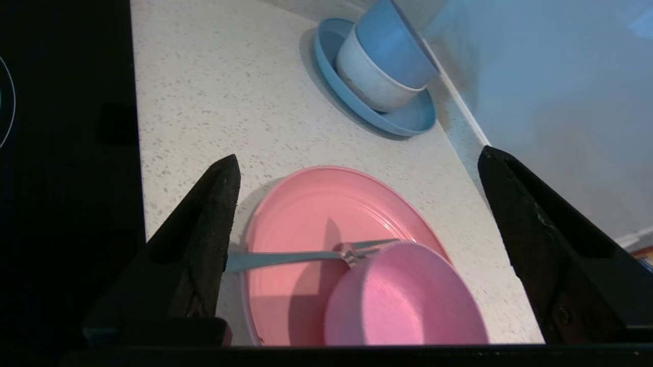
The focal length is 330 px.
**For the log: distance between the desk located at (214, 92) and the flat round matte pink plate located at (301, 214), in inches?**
Close to 5.3 inches.

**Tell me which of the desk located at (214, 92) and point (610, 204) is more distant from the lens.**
Point (610, 204) sits farther back.

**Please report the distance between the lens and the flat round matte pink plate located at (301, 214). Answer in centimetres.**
Somewhere near 26.7 centimetres.

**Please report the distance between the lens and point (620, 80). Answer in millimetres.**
It's roughly 382 millimetres from the lens.

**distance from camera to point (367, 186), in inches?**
The camera is 12.3 inches from point (367, 186).

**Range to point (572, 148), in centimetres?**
It's 42.2 centimetres away.

